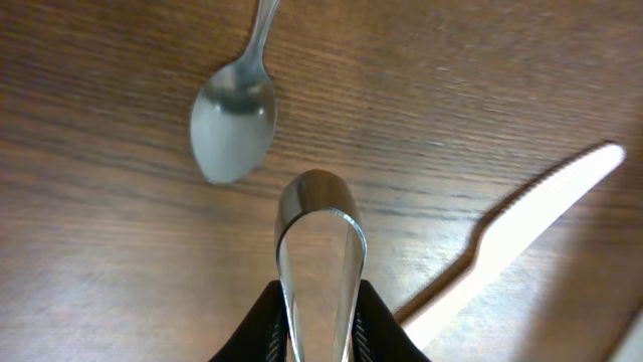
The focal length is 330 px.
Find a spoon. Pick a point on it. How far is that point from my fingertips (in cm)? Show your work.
Where the fingertips would meet: pixel (319, 297), depth ~ 9.5 cm
Spoon: pixel (233, 120), depth ~ 10.4 cm
Forward = object depth - fingertip depth = 10.4 - 9.5 = 0.9 cm
Right of the fingertips ~ -2.8 cm
Down from the fingertips ~ -5.3 cm
Distance = sqrt(forward**2 + right**2 + down**2) = sqrt(0.9**2 + (-2.8)**2 + (-5.3)**2) = 6.1 cm
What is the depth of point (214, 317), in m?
0.149
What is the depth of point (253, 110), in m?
0.106
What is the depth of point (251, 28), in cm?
10.7
